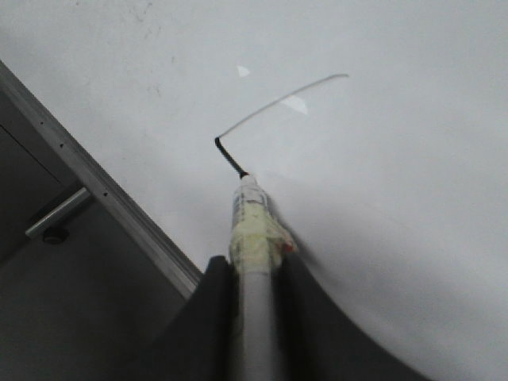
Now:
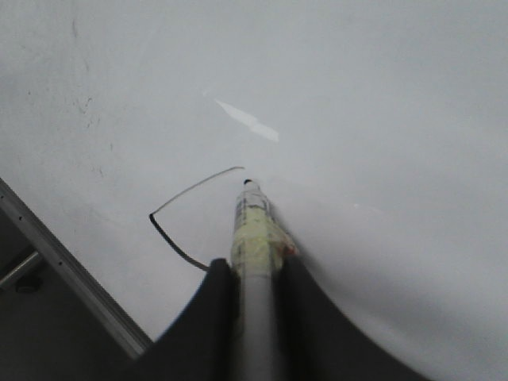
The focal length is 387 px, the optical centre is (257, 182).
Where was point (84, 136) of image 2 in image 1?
[140, 49]
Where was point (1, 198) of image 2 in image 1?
[41, 124]
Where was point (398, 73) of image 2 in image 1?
out of view
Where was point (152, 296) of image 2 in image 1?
[213, 232]
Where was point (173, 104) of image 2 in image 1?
out of view
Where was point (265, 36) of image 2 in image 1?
out of view
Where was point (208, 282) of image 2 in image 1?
on the gripper
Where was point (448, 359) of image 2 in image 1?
out of view
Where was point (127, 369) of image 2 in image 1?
on the gripper
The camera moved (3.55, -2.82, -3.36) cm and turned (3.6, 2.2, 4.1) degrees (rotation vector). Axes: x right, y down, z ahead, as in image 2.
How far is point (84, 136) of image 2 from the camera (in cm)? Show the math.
Match in image 1: (140, 49)
Lens distortion: small
Corrected for the turn = (140, 49) rotated by (-3.6, -2.2, -4.1) degrees = (118, 83)
Parallax in y = 83 - 136 = -53 px
Pixels from centre = 83 - 182 = -99 px
Depth = (focal length · move down - pixels from centre · move ahead) / parallax = (387 · (-2.82) - (-99) · (-3.36)) / (-53) = (-1091.34 - 332.64) / (-53) = -1423.98 / (-53) = 26.9 cm
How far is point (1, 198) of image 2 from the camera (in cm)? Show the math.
Match in image 1: (41, 124)
Lens distortion: small
Corrected for the turn = (41, 124) rotated by (-3.6, -2.2, -4.1) degrees = (20, 164)
Parallax in y = 164 - 198 = -34 px
Pixels from centre = 164 - 182 = -18 px
Depth = (focal length · move down - pixels from centre · move ahead) / parallax = (387 · (-2.82) - (-18) · (-3.36)) / (-34) = (-1091.34 - 60.48) / (-34) = -1151.82 / (-34) = 33.9 cm
